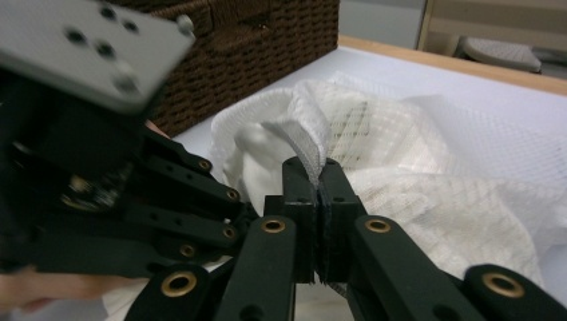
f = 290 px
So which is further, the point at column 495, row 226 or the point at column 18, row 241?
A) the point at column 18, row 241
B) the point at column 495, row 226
B
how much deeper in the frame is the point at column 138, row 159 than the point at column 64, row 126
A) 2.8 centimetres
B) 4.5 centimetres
B
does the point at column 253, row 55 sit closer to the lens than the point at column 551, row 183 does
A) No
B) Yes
A
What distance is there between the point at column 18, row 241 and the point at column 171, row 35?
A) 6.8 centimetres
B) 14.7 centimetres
A
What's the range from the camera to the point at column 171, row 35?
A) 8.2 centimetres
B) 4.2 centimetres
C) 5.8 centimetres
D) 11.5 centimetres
A
